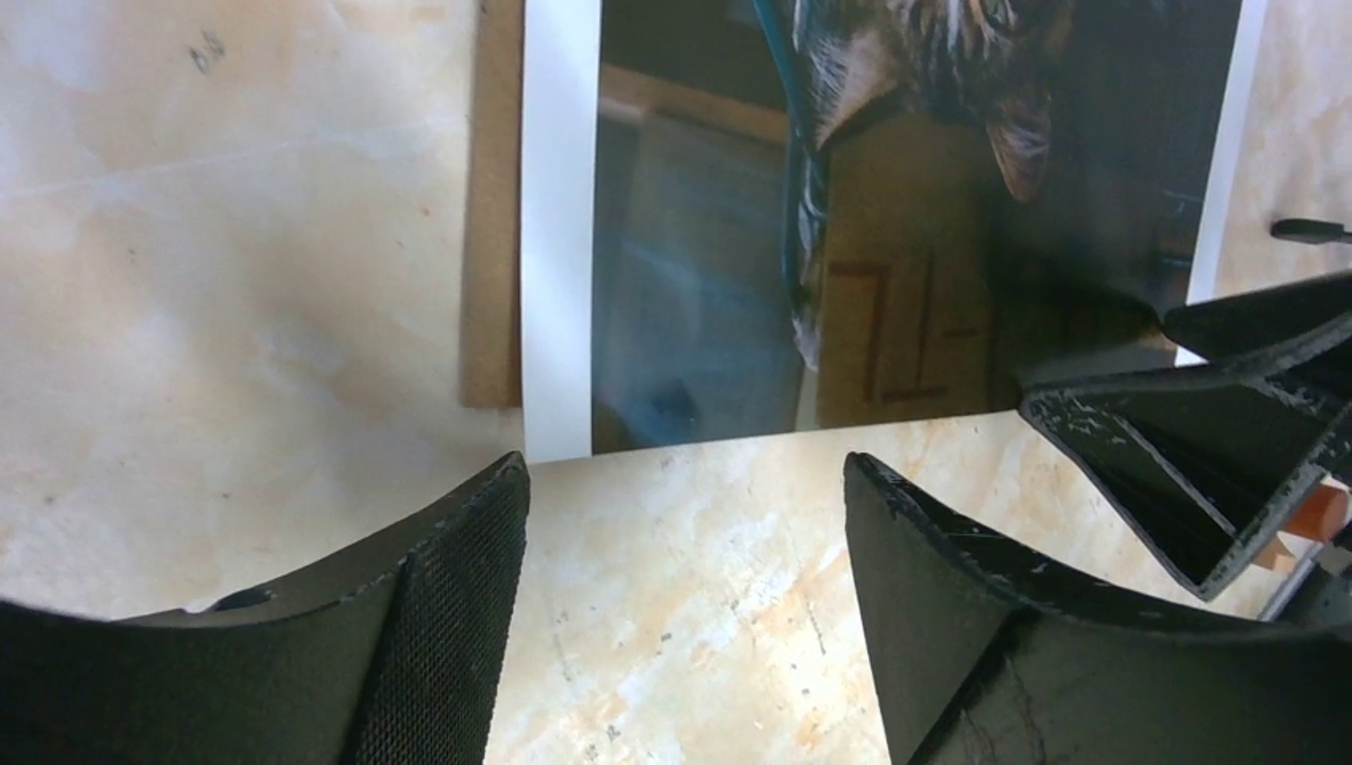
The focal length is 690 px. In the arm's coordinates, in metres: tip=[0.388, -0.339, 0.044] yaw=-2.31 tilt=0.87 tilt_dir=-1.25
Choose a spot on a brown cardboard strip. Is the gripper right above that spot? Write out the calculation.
Brown cardboard strip: pixel (491, 207)
Spot straight below the gripper: (644, 451)
Error right in the image: about -0.036 m
Error up in the image: about 0.055 m
Image right, in the arm's axes = (cos(yaw), sin(yaw)) = (cos(-2.31), sin(-2.31)) = (-0.674, -0.739)
Image up, in the arm's axes = (-sin(yaw), cos(yaw)) = (0.739, -0.674)
Move = error right * image right + error up * image up = -0.036 * (-0.674, -0.739) + 0.055 * (0.739, -0.674) = (0.065, -0.010) m
New position = tip + move = (0.388, -0.339) + (0.065, -0.010) = (0.453, -0.349) m
Distance to move = sqrt(0.065^2 + (-0.010)^2) = 0.066 m
Lined up (within 0.02 m)? 0.066 >= 0.02, so no
